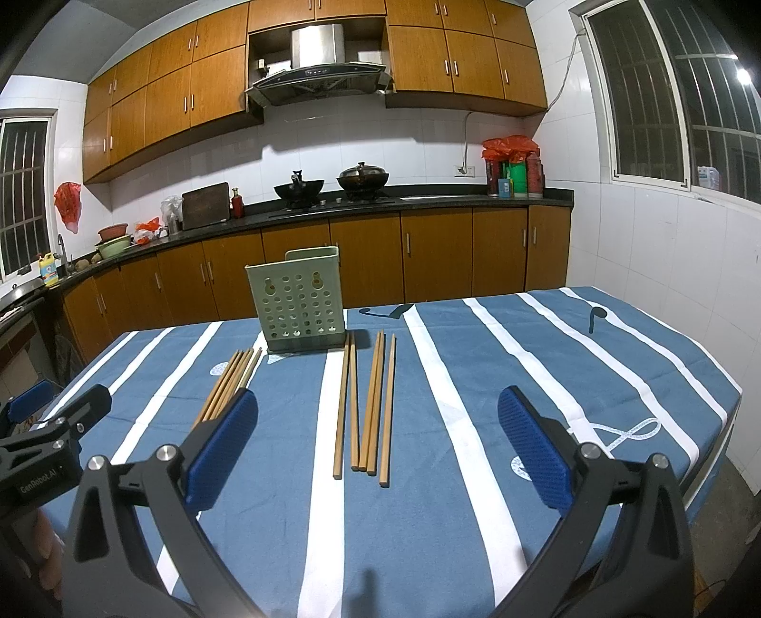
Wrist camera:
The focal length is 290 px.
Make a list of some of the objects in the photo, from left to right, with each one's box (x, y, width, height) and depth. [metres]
1. red plastic bag: [133, 217, 27, 27]; 1.722 m
2. dark cutting board: [182, 183, 48, 47]; 1.809 m
3. wooden chopstick: [200, 350, 43, 72]; 0.338 m
4. wooden chopstick: [211, 349, 43, 71]; 0.350 m
5. red bottle: [231, 188, 13, 31]; 1.830 m
6. wooden chopstick: [366, 330, 19, 146]; 0.240 m
7. wooden chopstick: [379, 334, 17, 154]; 0.222 m
8. red plastic bag: [482, 135, 58, 29]; 1.697 m
9. red thermos: [526, 153, 17, 45]; 1.717 m

